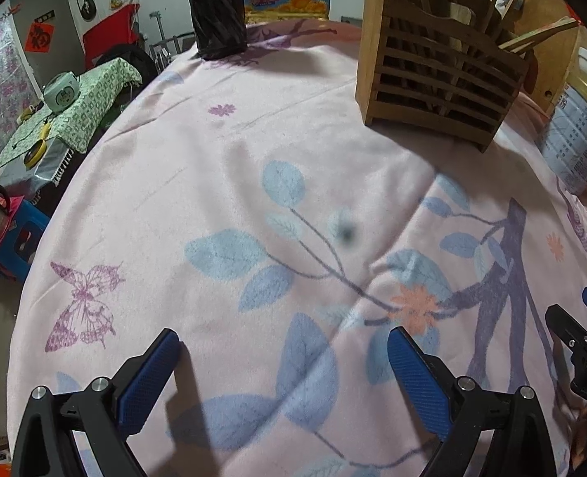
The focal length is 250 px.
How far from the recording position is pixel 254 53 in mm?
305

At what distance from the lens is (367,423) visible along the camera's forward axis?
0.088 m

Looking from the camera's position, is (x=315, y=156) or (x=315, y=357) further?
(x=315, y=156)

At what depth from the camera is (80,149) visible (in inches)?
36.51

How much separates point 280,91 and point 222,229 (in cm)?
17.4

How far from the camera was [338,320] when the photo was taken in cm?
11.5

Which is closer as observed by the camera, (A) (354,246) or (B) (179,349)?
(B) (179,349)

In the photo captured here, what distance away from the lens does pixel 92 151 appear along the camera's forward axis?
0.581 ft

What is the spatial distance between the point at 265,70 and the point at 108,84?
152.0cm

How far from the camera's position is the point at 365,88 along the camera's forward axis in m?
0.189

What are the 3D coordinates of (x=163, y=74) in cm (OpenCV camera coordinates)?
(-17.9, -23.8, 27.0)

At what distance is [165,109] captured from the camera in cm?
21.3

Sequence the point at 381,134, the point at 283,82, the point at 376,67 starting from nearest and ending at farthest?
the point at 376,67, the point at 381,134, the point at 283,82

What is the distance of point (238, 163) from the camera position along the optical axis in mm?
168

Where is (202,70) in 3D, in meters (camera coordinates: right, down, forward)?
(-0.120, -0.232, 0.275)

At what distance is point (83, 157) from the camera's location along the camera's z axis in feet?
3.353

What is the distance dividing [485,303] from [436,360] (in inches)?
3.03

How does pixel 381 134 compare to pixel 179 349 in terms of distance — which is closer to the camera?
pixel 179 349

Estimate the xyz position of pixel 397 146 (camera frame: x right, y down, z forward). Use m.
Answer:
(0.085, -0.076, 0.186)

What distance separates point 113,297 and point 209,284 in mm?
60

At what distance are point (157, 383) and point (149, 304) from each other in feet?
0.155

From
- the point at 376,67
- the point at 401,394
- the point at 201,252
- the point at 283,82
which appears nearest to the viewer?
the point at 401,394

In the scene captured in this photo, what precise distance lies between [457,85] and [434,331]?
0.629 feet
